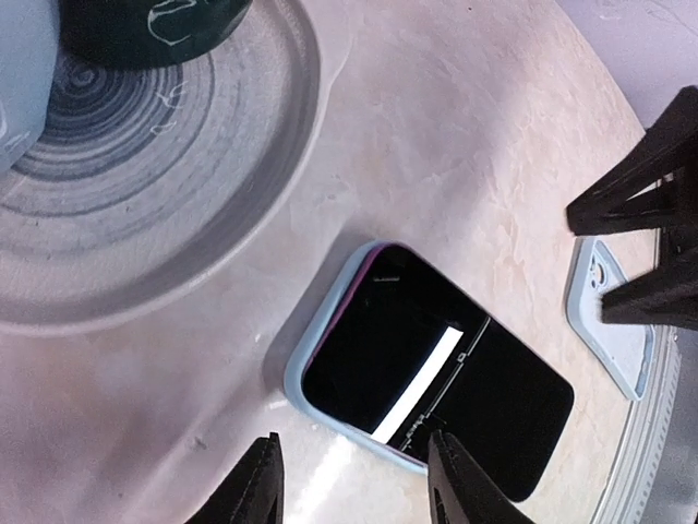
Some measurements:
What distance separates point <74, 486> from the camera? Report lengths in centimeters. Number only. 9
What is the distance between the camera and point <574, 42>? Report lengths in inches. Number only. 13
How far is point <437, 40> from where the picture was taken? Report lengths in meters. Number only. 0.21
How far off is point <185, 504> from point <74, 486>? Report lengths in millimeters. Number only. 41
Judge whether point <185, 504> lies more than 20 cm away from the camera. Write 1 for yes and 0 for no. 0
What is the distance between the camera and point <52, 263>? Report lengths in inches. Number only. 4
